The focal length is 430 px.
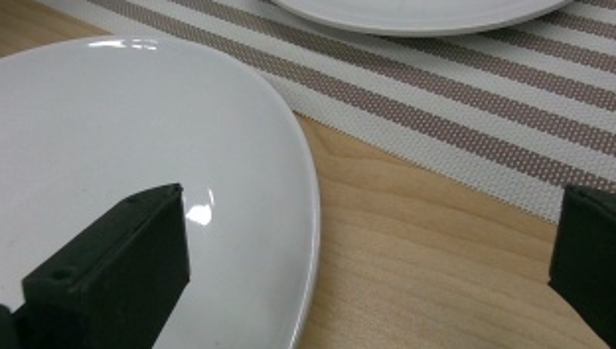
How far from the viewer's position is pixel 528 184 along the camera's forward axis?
14.9 cm

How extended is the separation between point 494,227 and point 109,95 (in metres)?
0.17

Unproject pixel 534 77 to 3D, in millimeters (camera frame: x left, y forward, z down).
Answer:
(-97, 178, -41)

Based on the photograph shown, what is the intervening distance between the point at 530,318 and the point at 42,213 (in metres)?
0.17

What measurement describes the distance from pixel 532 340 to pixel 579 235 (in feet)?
0.17

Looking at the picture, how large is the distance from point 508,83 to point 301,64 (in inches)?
3.67

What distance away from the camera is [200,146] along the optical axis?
17.0 centimetres

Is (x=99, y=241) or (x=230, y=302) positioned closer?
(x=99, y=241)

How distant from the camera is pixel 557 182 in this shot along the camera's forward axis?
14.7 cm

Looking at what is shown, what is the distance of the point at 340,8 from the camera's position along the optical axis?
0.679ft

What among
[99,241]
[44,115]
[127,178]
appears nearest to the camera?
[99,241]

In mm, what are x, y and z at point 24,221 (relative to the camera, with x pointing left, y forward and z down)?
(106, 167, 18)

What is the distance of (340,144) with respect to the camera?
0.564 feet

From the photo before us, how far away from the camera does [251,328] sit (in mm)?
122

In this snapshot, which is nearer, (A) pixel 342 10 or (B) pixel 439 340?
(B) pixel 439 340

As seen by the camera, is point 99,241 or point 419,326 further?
point 419,326

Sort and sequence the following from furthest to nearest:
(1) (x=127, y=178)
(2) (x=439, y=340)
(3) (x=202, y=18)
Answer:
(3) (x=202, y=18) → (1) (x=127, y=178) → (2) (x=439, y=340)

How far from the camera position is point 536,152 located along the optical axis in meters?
0.16

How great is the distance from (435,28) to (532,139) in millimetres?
60

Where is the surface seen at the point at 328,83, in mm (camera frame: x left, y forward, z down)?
(-10, 193, -41)

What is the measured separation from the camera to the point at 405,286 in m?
0.13

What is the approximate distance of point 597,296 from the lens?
7.8 centimetres

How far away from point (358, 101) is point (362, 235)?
0.06 metres
